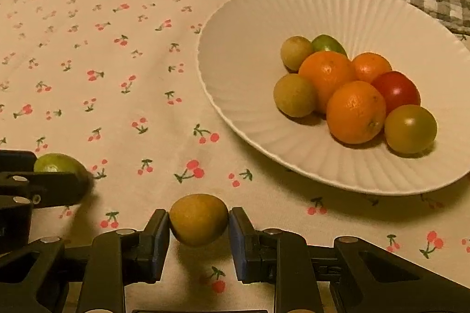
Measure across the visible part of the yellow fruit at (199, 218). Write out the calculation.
Real size ≈ 2.1 cm
Edges: (194, 193), (205, 245)
Apparent size = sqrt((205 - 194)^2 + (245 - 193)^2) = 53 px
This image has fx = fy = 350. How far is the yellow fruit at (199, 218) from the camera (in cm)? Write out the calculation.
Distance from the camera = focal length * real size / apparent size = 350 * 2.1 / 53 = 13.9 cm
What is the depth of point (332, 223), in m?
0.178
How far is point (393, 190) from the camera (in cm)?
14.5
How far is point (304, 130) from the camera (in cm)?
20.3
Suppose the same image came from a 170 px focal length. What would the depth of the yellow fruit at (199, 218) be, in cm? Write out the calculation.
Distance from the camera = focal length * real size / apparent size = 170 * 2.1 / 53 = 6.7 cm
